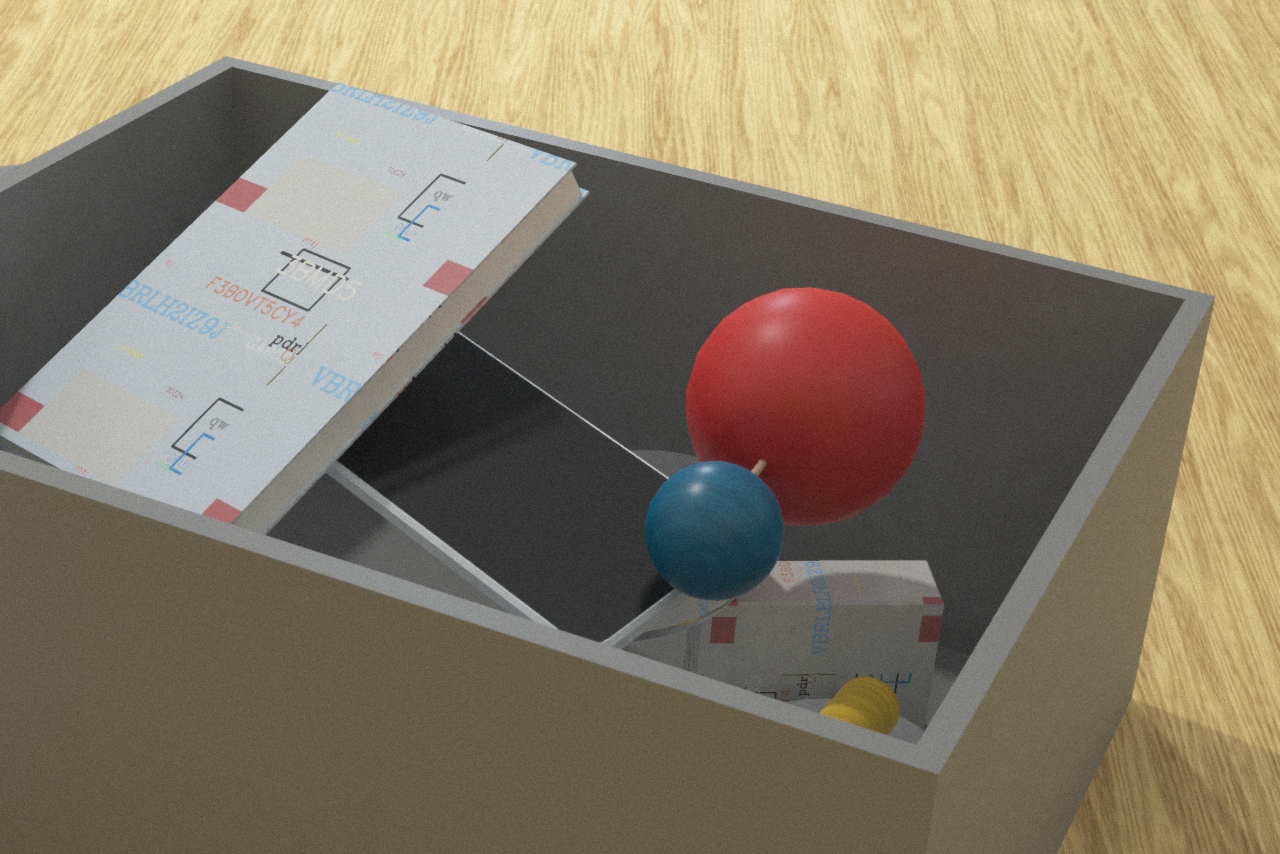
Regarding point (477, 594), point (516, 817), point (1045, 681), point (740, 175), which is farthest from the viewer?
point (740, 175)

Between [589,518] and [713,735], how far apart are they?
6.84 inches

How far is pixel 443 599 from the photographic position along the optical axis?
60.9 centimetres

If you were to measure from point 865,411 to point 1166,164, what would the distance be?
668mm

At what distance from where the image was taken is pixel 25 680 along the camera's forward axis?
0.684 m

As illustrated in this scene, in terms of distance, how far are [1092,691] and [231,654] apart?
29.5cm

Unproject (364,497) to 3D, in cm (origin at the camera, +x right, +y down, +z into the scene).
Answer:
(-8.9, 2.3, 75.3)

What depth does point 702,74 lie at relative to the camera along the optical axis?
55.84 inches

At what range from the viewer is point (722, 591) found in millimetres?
704

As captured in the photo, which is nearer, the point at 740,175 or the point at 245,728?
the point at 245,728

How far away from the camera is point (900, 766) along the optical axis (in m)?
0.562

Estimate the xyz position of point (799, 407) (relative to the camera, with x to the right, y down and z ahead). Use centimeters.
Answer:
(5.0, -0.6, 73.0)

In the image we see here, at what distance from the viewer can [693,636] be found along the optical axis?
81.4 cm

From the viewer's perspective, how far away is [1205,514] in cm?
100.4

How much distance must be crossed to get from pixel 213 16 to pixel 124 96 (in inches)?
5.56

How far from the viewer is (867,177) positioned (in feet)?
4.257

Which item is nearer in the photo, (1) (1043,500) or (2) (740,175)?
(1) (1043,500)
